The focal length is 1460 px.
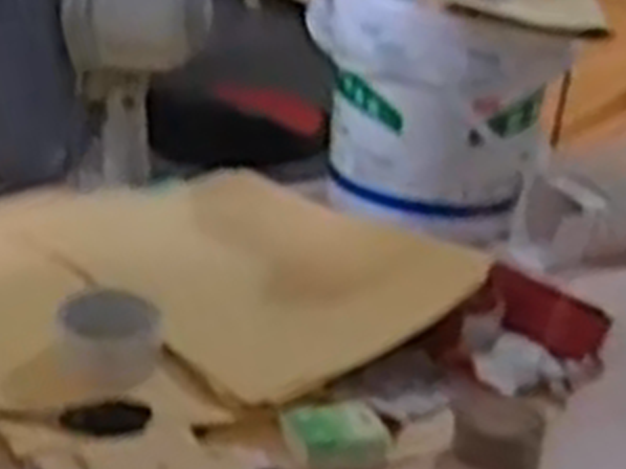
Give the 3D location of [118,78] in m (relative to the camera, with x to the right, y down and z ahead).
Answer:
(-0.210, -0.168, 1.562)

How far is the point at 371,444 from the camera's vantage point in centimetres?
108.8

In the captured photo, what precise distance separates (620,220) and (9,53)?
661 millimetres

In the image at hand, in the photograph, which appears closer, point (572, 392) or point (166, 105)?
point (572, 392)

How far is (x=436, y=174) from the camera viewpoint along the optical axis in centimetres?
145.9

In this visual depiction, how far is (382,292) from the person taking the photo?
1.21 m

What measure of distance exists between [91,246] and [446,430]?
0.41 meters

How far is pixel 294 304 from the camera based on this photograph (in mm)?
1241

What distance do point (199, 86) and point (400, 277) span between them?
1.45m

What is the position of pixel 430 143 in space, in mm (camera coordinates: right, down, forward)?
(116, -90, 1446)

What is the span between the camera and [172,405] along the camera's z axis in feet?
3.69

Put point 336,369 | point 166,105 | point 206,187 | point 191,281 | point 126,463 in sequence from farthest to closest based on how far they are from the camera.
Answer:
point 166,105, point 206,187, point 191,281, point 336,369, point 126,463

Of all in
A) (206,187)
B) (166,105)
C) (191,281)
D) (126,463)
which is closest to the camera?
(126,463)

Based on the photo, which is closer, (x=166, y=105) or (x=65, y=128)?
(x=65, y=128)

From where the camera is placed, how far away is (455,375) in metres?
1.22

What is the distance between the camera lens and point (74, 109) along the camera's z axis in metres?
1.57

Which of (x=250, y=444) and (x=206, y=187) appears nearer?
(x=250, y=444)

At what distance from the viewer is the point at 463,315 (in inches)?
48.80

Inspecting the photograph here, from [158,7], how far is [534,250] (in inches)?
18.33

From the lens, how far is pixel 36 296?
1.19 m

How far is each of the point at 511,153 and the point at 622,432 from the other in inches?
15.21

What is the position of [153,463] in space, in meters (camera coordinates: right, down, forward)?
(-0.116, 0.167, 1.057)

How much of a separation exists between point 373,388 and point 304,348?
6.5cm
